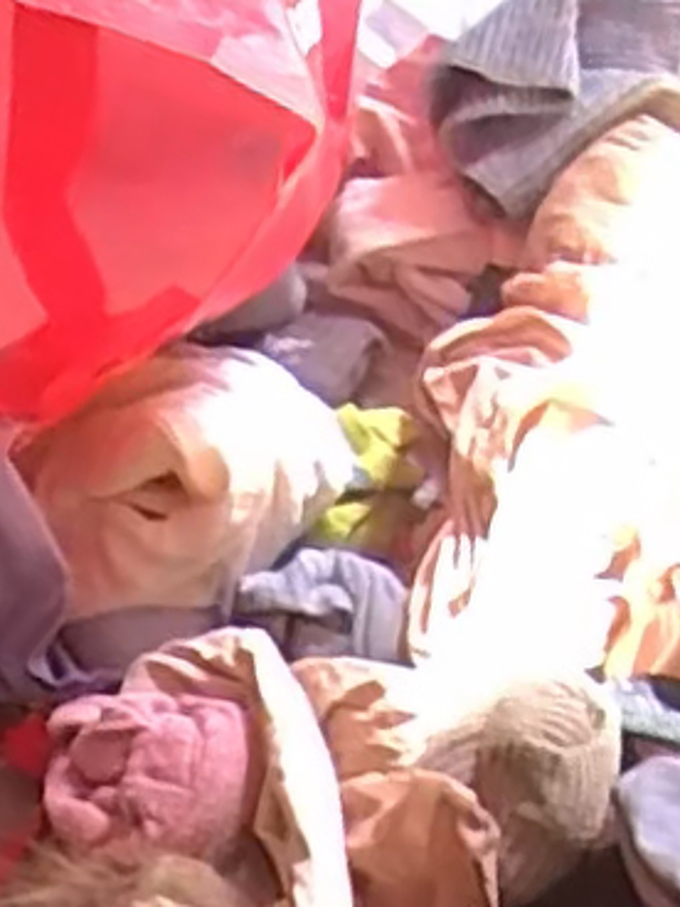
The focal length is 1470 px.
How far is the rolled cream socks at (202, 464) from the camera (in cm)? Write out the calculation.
Edge pixels: (67, 604), (341, 431)
Real size ~ 12.1 cm
Apparent size = sqrt((341 - 67)**2 + (604 - 431)**2) = 324 px
Depth = focal length * real size / apparent size = 1470 * 12.1 / 324 = 54.9 cm
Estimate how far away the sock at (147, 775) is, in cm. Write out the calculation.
Edge pixels: (42, 778), (249, 778)
Real size ~ 6.4 cm
Apparent size = 249 - 42 = 207 px
Depth = focal length * real size / apparent size = 1470 * 6.4 / 207 = 45.4 cm
